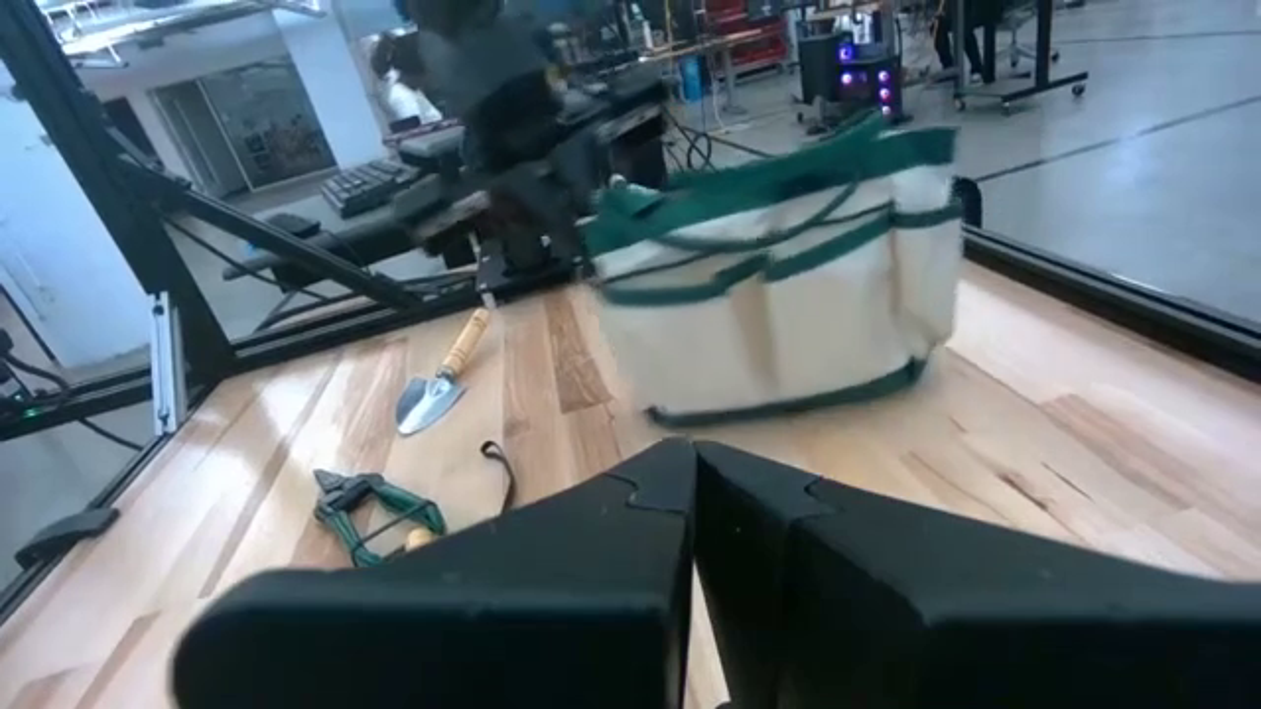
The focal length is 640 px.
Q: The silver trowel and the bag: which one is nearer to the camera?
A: The bag
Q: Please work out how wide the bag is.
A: 20.4 centimetres
